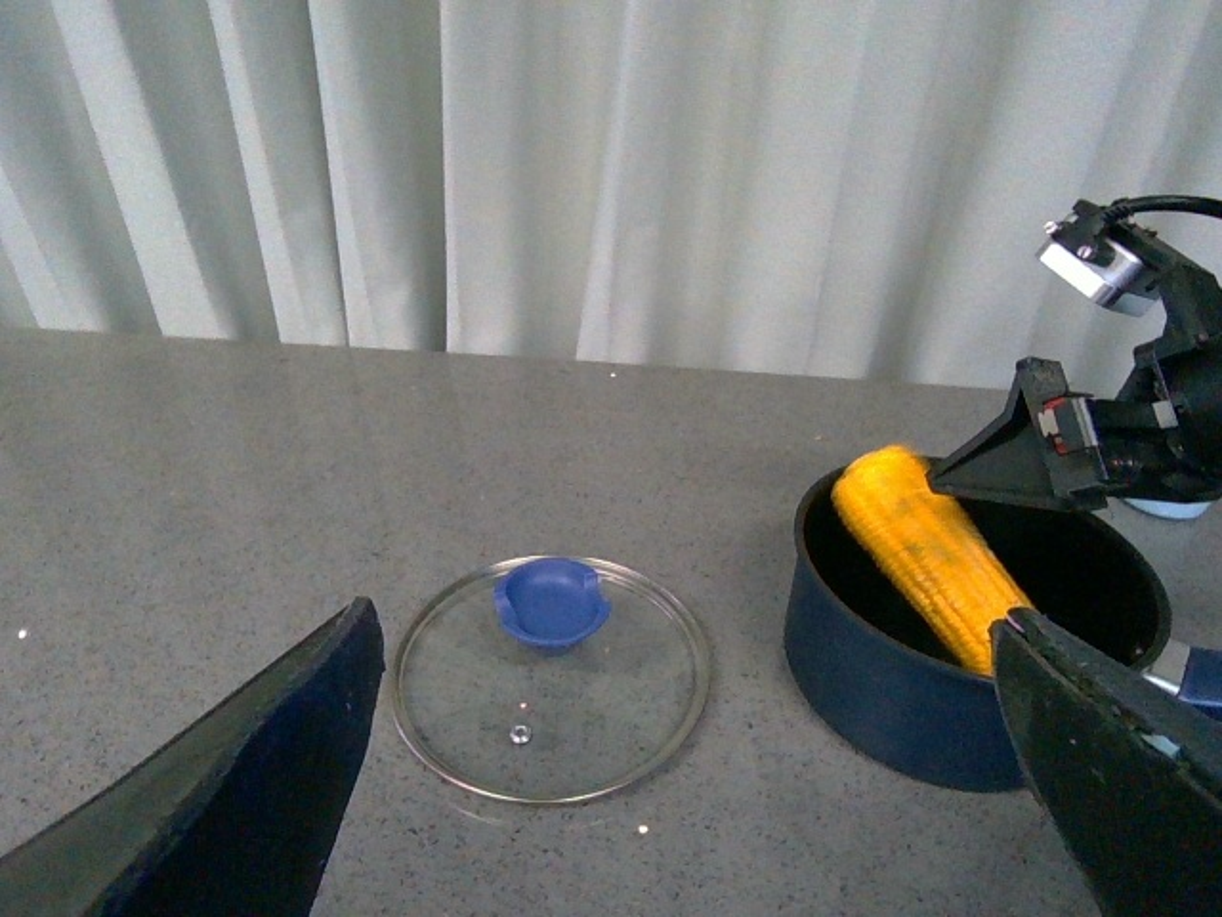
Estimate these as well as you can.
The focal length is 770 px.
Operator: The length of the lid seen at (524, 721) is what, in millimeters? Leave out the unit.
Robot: 164
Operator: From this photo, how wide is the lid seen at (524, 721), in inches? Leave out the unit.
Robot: 4.6
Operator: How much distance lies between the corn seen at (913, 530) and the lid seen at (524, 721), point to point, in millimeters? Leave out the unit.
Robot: 215
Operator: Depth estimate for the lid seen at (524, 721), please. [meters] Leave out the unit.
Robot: 0.380
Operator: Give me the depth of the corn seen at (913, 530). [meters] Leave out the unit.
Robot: 0.375
